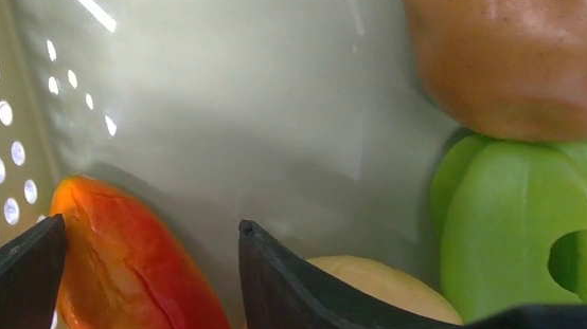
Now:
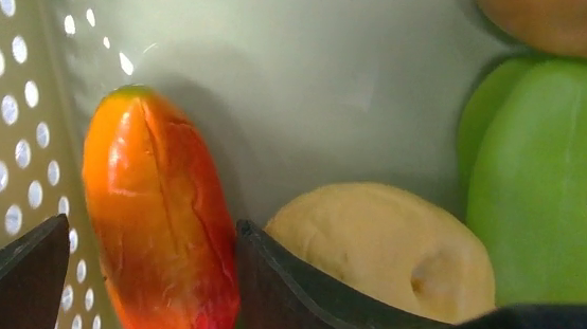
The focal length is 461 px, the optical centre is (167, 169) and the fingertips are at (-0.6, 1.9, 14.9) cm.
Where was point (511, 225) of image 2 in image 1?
[482, 291]
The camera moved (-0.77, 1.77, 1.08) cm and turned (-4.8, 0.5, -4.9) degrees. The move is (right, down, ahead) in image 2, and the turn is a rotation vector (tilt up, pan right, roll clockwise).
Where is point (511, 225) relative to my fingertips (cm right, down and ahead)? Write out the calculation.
In image 1: (482, 291)
Lens distortion: small
Without the rotation = (482, 291) rotated by (4.8, -0.5, 4.9) degrees = (460, 275)
Parallax in x = 460 - 511 = -51 px
Pixels from centre = 460 - 167 = 293 px
Depth = (focal length * move right - pixels from centre * move ahead) / parallax = (461 * (-0.77) - 293 * 1.08) / (-51) = (-354.97 - 316.44) / (-51) = -671.41 / (-51) = 13.2 cm
Right of the camera: about 10.0 cm
Down from the camera: about 1.6 cm
Offset = (right, down, depth) - fingertips = (10.0, 1.6, 13.2) - (-0.6, 1.9, 14.9) = (10.6, -0.3, -1.7) cm
Between the fingers? no
